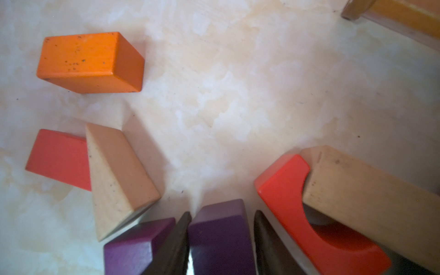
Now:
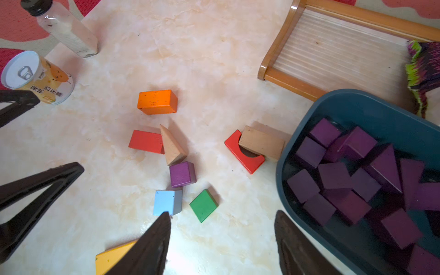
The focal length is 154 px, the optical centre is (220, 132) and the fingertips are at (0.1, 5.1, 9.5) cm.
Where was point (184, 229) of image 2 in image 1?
out of view
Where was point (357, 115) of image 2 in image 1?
out of view
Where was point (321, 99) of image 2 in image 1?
out of view
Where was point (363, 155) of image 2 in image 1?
out of view
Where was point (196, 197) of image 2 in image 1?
out of view
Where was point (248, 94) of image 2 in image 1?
[311, 54]
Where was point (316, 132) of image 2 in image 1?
out of view
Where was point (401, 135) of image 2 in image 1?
out of view
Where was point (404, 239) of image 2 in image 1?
out of view
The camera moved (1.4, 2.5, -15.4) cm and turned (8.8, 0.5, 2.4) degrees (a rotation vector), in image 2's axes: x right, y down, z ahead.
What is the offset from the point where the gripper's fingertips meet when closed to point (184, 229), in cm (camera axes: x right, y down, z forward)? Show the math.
Same point in image 1: out of view, so can't triangulate
Depth ≈ 22.7 cm
Right of the camera ≈ -5.4 cm
Down from the camera ≈ 13.4 cm
Offset = (right, down, depth) - fingertips = (-5.4, 13.4, 22.7) - (0.1, 5.1, 9.5) = (-5.5, 8.3, 13.2) cm
Would the fingertips close on that exact spot? no
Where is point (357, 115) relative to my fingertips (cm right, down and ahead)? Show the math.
Same point in image 1: out of view, so can't triangulate
Depth ≈ 20.5 cm
Right of the camera ≈ 18.2 cm
Down from the camera ≈ -2.1 cm
Offset = (right, down, depth) - fingertips = (18.2, -2.1, 20.5) - (0.1, 5.1, 9.5) = (18.1, -7.2, 11.0) cm
Would the fingertips close on that exact spot? no
